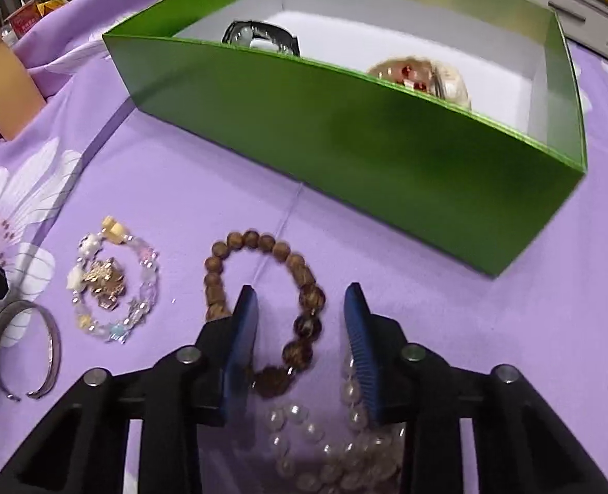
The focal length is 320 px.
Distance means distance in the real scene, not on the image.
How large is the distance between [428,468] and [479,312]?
9.3cm

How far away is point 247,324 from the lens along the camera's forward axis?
10.4cm

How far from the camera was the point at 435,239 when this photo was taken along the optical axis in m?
0.131

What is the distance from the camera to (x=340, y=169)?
0.432 feet

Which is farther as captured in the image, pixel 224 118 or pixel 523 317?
pixel 224 118

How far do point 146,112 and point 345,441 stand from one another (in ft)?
0.805

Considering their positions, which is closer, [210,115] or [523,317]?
[523,317]

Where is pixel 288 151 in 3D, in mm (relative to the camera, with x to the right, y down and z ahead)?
(-7, -44, 144)

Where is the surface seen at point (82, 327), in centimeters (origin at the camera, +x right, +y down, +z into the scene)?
(-11.1, 4.4, 13.0)

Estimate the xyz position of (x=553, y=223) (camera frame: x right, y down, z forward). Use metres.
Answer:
(0.137, -0.009, 0.136)

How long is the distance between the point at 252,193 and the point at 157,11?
172mm

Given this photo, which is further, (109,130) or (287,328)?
(109,130)

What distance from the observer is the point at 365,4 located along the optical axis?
22.7cm

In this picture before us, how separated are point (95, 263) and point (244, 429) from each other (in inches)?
4.18

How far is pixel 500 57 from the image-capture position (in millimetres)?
195

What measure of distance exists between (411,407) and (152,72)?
0.662 ft

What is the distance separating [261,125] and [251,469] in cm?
14.8

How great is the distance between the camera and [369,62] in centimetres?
21.2

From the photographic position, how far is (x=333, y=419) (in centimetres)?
10.8

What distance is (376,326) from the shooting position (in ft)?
0.305

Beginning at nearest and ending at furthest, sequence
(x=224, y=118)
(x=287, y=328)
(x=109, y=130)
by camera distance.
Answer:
(x=287, y=328)
(x=224, y=118)
(x=109, y=130)

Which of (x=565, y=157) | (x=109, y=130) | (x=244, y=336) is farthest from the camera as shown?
(x=109, y=130)

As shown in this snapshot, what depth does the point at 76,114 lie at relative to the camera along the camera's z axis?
0.647 feet
